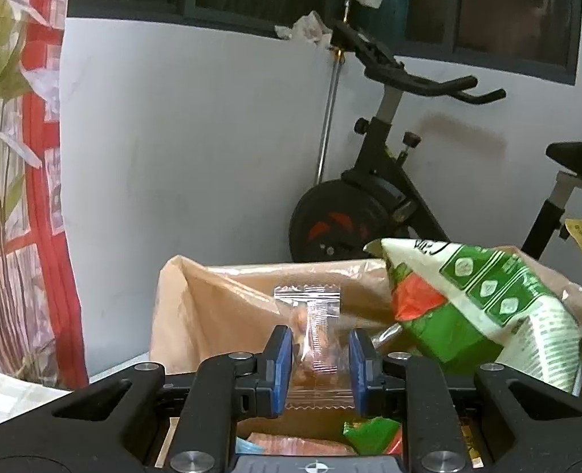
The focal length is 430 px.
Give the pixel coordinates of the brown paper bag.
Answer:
(223, 307)

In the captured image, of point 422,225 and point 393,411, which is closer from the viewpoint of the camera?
point 393,411

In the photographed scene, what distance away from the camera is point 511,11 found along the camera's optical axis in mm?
1187

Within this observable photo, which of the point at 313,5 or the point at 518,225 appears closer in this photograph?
the point at 518,225

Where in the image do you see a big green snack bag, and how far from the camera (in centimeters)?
(474,307), 20.6 centimeters

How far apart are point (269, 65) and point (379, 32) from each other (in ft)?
1.841

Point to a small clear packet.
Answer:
(317, 335)

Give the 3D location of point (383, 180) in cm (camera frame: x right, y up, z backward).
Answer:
(28.0, 17.2, -127.1)

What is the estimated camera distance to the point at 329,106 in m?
1.625

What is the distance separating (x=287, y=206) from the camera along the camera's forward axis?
1592 millimetres

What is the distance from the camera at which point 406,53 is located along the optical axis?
1.493 m

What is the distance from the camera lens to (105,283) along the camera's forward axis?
107.3 centimetres

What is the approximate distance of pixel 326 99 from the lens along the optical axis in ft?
5.276

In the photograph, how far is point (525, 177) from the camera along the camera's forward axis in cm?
120.4

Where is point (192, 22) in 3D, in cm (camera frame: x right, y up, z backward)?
(-30.5, 64.5, -115.1)

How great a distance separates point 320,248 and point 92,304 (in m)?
0.768

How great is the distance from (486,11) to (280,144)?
0.907 m

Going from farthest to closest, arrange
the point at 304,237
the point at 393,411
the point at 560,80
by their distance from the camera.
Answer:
the point at 304,237 → the point at 560,80 → the point at 393,411

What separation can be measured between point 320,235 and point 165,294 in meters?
1.221

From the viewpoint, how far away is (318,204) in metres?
1.435
